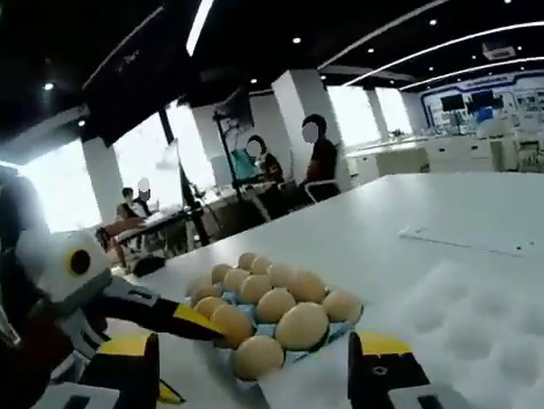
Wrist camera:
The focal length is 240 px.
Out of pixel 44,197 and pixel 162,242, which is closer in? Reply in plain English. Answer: Pixel 162,242, by the look of it.
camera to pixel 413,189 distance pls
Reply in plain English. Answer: It's 0.70 meters away.
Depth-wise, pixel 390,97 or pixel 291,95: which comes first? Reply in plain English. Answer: Pretty sure it's pixel 291,95.
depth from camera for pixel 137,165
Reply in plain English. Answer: That's 4.24 meters.
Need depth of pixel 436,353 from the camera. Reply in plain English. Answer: Close to 0.12 meters.
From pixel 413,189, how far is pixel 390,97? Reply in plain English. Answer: Estimated: 6.69 meters.
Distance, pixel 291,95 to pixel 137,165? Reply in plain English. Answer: I'd say 3.29 meters.
